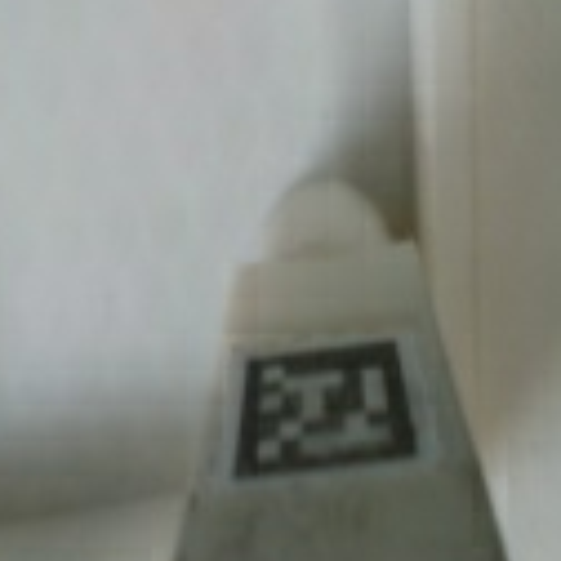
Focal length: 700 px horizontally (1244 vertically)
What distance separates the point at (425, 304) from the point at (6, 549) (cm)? 10
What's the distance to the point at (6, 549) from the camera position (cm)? 15
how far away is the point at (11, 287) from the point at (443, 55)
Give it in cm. 9
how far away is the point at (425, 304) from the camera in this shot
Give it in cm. 10
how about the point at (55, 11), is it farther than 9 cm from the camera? Yes
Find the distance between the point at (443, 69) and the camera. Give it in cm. 11
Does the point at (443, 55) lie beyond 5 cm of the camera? Yes
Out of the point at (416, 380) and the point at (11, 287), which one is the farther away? point at (11, 287)
